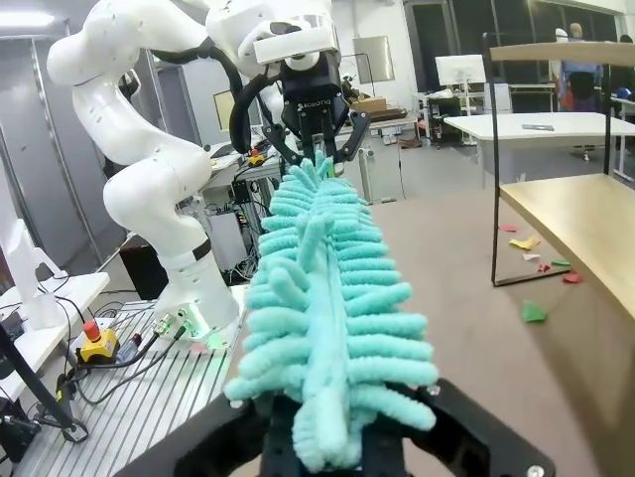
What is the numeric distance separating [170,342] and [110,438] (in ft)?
0.889

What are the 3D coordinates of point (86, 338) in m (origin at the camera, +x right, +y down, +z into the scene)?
(-0.565, 0.222, 0.726)

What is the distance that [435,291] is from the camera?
525 mm

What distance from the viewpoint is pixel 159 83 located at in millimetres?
4318

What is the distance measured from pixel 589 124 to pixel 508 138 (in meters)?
0.650

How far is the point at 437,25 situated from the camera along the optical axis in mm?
5507

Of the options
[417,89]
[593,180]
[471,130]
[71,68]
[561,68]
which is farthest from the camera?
[417,89]

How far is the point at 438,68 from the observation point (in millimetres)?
4656

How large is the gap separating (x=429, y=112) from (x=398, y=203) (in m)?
4.768

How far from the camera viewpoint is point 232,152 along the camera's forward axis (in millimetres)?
2528

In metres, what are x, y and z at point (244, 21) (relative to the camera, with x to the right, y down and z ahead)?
(-0.095, -0.291, 0.390)

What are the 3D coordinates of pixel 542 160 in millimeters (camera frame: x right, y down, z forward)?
(2353, -912, 3159)

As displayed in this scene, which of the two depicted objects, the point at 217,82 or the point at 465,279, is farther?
the point at 217,82

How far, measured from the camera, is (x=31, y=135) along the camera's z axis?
7.574 ft

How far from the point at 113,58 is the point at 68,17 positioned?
130.59 inches

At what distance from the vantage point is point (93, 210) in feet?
10.494

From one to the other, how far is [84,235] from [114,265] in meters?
0.447

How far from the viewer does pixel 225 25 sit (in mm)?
394

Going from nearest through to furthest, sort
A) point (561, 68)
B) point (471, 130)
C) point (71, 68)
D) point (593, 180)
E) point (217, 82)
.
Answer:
point (593, 180)
point (71, 68)
point (471, 130)
point (561, 68)
point (217, 82)

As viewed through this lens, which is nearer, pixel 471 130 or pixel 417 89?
pixel 471 130

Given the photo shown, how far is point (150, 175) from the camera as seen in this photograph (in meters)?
0.595

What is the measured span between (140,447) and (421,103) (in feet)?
18.865
